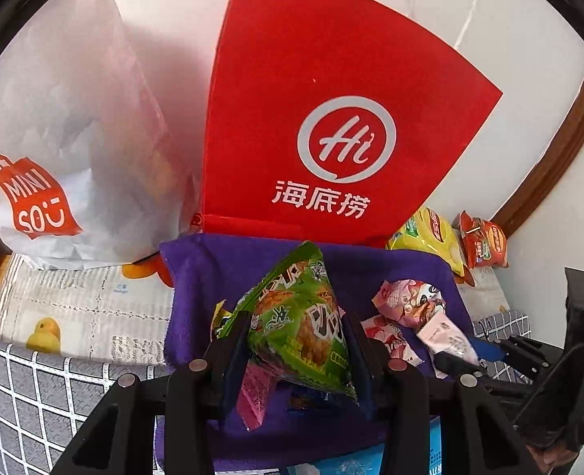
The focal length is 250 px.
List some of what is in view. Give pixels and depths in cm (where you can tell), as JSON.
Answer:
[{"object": "red paper bag", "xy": [333, 115], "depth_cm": 16.9}, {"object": "purple cloth", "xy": [204, 280], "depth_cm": 21.2}, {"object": "white Miniso bag", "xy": [59, 135]}, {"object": "pink packet", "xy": [446, 333], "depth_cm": 18.4}, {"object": "green snack packet", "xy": [301, 321], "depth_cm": 9.5}]

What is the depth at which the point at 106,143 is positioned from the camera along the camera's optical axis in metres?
0.119

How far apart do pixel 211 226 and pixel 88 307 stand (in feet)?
0.521

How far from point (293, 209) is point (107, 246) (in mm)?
183

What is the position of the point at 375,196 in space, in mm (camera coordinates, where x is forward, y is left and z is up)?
(235, -83, 42)

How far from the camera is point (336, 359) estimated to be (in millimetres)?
96

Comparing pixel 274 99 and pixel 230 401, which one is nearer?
pixel 230 401

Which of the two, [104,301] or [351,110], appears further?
[104,301]

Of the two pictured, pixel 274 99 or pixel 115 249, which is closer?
pixel 274 99

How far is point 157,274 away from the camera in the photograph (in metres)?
0.229

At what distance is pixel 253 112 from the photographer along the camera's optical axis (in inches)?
6.31

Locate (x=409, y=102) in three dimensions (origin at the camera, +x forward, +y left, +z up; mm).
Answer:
(157, -90, 107)

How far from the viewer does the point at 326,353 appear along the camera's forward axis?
9.4 cm

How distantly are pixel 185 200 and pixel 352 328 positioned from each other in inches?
8.27

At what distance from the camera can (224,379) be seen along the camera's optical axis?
7.0 centimetres

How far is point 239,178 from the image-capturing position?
0.206 metres

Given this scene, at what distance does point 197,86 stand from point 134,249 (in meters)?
0.180

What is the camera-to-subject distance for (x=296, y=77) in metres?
0.142
